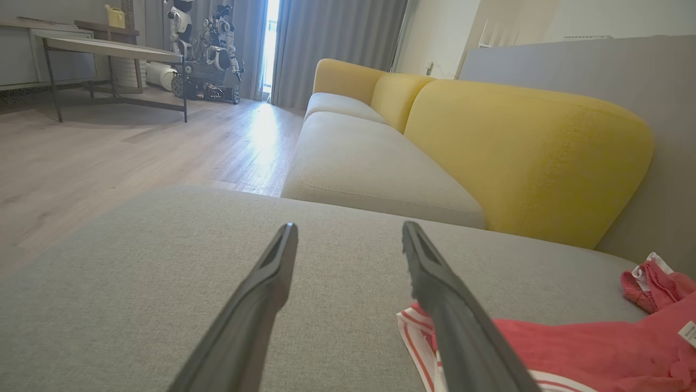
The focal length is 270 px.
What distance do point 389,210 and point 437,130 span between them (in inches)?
28.39

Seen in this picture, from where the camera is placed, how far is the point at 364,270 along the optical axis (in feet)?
1.062

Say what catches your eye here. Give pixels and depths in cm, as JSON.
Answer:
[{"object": "garment", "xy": [571, 348], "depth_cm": 25.0}, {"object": "low table", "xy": [109, 52], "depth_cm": 141.3}]

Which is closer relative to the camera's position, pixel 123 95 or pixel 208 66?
pixel 123 95

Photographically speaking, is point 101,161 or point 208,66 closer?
point 101,161

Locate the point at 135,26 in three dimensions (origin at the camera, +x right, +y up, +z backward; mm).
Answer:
(-2185, 1870, -2605)

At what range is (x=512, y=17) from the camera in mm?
1599

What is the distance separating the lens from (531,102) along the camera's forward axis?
730 millimetres

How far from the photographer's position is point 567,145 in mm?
606

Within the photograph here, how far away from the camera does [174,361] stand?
197mm

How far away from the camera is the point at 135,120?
5.850 feet

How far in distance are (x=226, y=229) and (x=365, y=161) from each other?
20.51 inches

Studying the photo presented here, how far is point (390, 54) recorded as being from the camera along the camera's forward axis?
11.207 ft

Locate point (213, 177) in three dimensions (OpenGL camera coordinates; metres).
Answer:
(-0.662, 0.151, -1.301)

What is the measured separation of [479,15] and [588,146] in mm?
1479

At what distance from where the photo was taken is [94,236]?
303 mm

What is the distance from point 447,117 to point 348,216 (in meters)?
0.908

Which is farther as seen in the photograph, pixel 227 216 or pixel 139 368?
pixel 227 216
